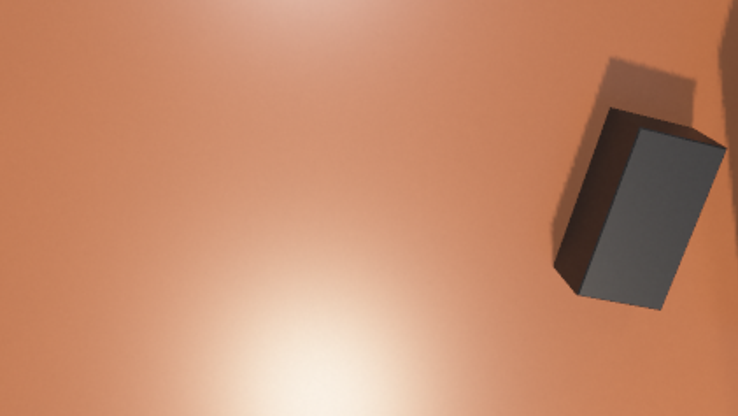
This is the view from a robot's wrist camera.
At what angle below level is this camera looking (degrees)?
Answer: 67
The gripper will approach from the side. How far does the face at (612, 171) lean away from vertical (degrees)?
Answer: 1
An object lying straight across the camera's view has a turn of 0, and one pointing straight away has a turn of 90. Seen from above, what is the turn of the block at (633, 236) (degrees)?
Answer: 75
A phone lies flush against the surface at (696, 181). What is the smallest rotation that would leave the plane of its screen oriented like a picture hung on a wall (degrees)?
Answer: 90
